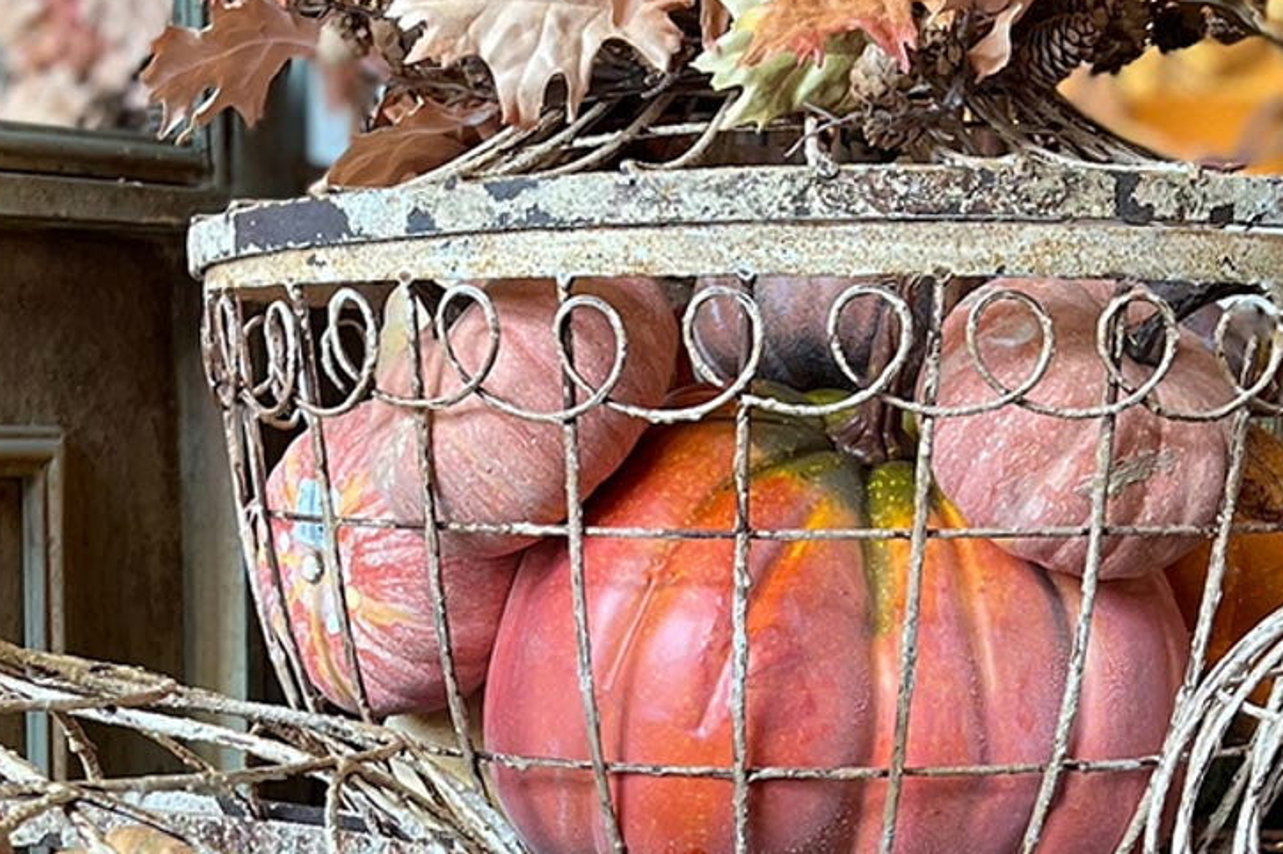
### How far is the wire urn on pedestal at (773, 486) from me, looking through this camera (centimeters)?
127.3 cm, roughly.

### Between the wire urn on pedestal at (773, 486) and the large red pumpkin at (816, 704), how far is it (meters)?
Close to 0.074 m.

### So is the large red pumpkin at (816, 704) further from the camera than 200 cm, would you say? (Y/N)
N

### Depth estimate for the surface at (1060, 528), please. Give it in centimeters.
Roughly 124.1 cm from the viewpoint.

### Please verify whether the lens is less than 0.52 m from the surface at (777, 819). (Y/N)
N

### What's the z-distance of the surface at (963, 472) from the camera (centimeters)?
The surface at (963, 472) sits about 126.2 cm away.

